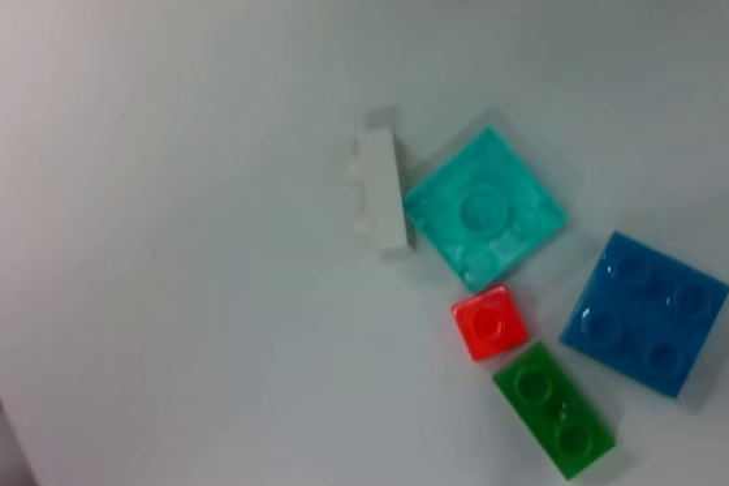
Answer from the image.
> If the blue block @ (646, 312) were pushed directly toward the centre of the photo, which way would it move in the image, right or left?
Left.
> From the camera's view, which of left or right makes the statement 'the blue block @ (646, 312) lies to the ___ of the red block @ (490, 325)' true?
Right.
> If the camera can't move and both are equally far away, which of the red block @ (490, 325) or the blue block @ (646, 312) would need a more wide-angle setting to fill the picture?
The blue block.
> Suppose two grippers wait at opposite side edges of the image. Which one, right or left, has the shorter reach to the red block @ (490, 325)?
Right.
